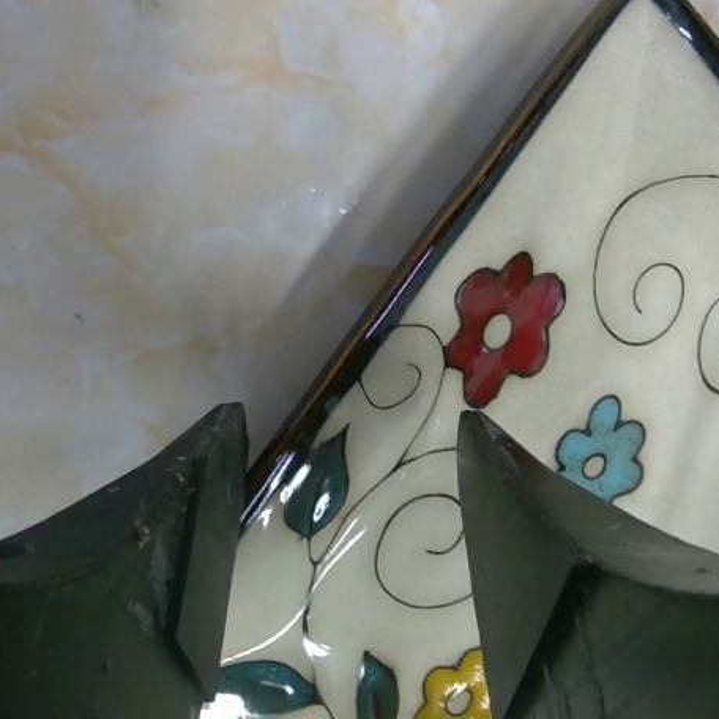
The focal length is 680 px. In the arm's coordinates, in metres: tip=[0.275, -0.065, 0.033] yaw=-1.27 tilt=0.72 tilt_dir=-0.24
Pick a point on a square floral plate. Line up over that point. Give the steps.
Square floral plate: at (637, 300)
Going straight down, the gripper lands at: (327, 409)
Gap right in the image ≈ 0.087 m
Gap up in the image ≈ 0.020 m
Image right, in the arm's axes = (cos(yaw), sin(yaw)) = (cos(-1.27), sin(-1.27)) = (0.296, -0.955)
Image up, in the arm's axes = (-sin(yaw), cos(yaw)) = (0.955, 0.296)
Move = gap right × image right + gap up × image up = 0.087 × (0.296, -0.955) + 0.020 × (0.955, 0.296) = (0.045, -0.077) m
Target = tip + move = (0.275, -0.065) + (0.045, -0.077) = (0.320, -0.142) m
Distance to move = √(0.045² + (-0.077)²) = 0.089 m
Already lined up (within 0.02 m)? 0.089 ≥ 0.02, so no
